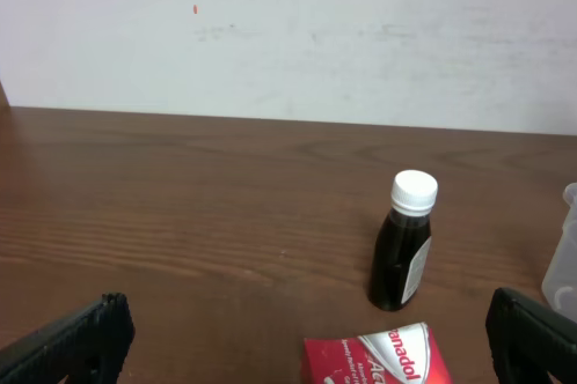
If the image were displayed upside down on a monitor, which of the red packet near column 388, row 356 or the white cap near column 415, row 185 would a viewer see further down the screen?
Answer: The white cap.
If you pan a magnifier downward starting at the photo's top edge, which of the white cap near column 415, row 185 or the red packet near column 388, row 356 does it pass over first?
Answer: The white cap.
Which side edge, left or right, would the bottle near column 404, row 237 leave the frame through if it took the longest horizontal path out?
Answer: Left.
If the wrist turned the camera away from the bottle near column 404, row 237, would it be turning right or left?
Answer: Left.
